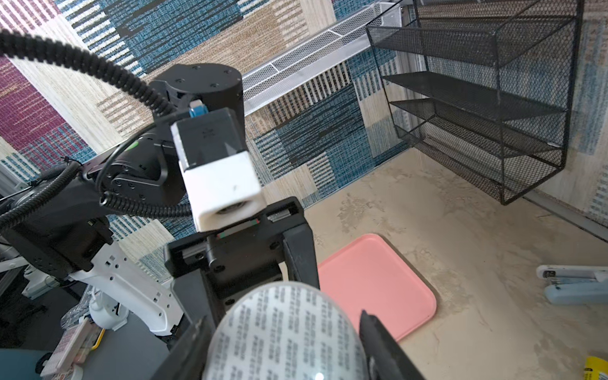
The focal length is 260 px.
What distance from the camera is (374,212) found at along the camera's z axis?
71.4 cm

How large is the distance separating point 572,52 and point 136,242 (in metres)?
1.02

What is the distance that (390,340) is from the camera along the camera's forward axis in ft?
0.25

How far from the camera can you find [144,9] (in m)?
0.52

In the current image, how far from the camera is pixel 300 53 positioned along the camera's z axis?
61.6 centimetres

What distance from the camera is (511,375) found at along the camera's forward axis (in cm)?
40.0

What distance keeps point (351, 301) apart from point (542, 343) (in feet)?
0.94

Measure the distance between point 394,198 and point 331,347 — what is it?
682 millimetres

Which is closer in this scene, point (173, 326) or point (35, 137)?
point (173, 326)

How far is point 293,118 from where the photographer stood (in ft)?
2.44

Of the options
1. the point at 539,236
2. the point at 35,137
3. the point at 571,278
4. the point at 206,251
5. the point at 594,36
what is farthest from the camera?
the point at 35,137

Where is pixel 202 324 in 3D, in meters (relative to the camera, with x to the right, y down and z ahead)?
(-0.032, 0.040, 0.082)

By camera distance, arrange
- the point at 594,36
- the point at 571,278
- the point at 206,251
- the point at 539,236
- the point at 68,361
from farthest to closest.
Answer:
1. the point at 68,361
2. the point at 539,236
3. the point at 571,278
4. the point at 594,36
5. the point at 206,251

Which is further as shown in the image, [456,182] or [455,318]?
[456,182]

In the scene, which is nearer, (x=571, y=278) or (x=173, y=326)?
(x=571, y=278)

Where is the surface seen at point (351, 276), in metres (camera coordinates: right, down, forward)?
(0.103, 0.178, 0.596)

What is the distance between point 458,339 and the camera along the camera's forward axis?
45.0cm

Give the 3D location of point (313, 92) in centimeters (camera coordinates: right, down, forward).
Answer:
(2.3, -25.3, 73.0)

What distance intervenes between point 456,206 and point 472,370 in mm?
322

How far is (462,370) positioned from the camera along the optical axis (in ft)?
1.39

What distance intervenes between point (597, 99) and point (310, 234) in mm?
530

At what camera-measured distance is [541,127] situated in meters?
0.50
